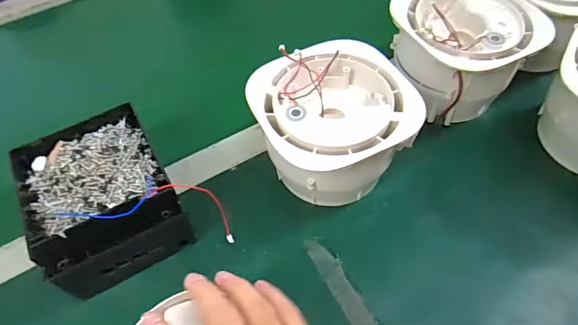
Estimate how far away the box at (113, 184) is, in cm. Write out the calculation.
Opposite edges: (54, 132), (127, 279)
True size ≈ 15.5 cm
Apparent size = √((127 − 54)² + (279 − 132)²) = 164 px
Focal length ≈ 420 px
Distance from the camera = focal length × true size / apparent size = 420 × 15.5 / 164 = 39.7 cm
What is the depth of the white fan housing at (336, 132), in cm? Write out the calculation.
Opposite edges: (270, 160), (422, 98)
True size ≈ 16.3 cm
Apparent size = √((422 − 270)² + (160 − 98)²) = 164 px
Distance from the camera = focal length × true size / apparent size = 420 × 16.3 / 164 = 41.7 cm
